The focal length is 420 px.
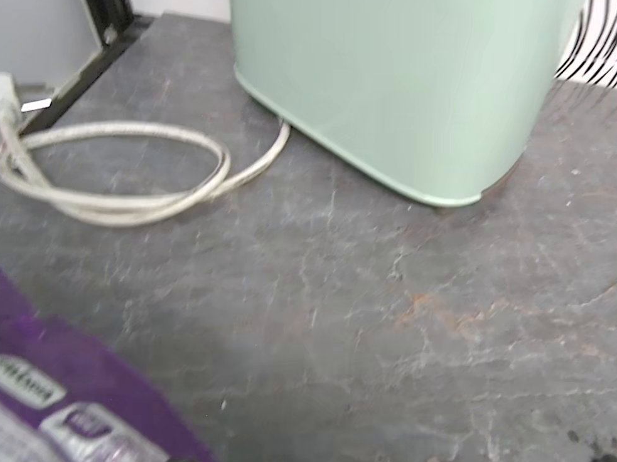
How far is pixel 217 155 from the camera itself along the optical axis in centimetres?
31.4

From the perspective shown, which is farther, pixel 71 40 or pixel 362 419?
pixel 71 40

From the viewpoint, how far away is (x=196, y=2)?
0.474 m

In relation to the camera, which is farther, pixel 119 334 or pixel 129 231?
pixel 129 231

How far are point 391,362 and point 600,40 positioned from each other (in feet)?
1.404

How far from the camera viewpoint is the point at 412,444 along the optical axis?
18.6 cm

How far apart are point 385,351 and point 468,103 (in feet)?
0.429

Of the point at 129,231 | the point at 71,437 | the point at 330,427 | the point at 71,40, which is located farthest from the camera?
the point at 71,40

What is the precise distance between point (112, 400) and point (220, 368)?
8.9 cm

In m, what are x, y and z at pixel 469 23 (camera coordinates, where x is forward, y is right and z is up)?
(0.190, 0.077, 0.093)

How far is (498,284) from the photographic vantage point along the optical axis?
238 millimetres

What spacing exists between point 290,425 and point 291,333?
0.144ft

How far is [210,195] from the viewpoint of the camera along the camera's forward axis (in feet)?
0.930

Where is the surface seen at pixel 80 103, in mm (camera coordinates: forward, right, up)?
(354, -164, 89)

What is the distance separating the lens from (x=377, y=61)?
9.18 inches

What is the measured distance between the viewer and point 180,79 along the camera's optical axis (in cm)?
37.8

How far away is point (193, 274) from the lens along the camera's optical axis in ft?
0.823

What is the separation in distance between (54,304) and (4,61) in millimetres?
246

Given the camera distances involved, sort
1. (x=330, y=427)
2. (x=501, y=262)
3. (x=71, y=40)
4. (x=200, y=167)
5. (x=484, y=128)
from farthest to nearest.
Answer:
(x=71, y=40) → (x=200, y=167) → (x=501, y=262) → (x=484, y=128) → (x=330, y=427)

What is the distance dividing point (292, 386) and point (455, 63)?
0.170 meters

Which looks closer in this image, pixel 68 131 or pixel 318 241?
pixel 318 241

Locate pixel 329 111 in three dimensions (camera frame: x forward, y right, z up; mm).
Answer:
(280, 16, 73)

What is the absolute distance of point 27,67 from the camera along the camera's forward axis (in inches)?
16.15
